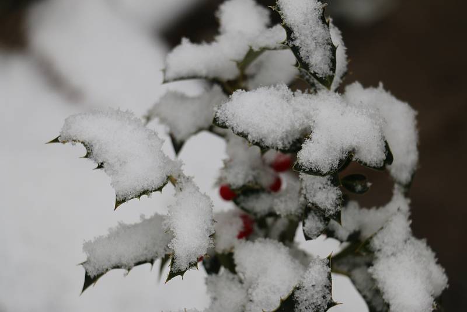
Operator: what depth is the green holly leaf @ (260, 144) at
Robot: 0.277 meters
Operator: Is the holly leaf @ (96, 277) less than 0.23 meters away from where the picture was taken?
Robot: no
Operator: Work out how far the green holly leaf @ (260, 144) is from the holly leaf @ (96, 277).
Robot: 0.093 meters
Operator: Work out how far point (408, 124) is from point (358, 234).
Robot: 0.058 meters
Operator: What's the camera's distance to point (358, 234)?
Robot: 0.327 meters
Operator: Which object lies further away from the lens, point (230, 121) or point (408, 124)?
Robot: point (408, 124)
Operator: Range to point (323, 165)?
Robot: 0.269 meters
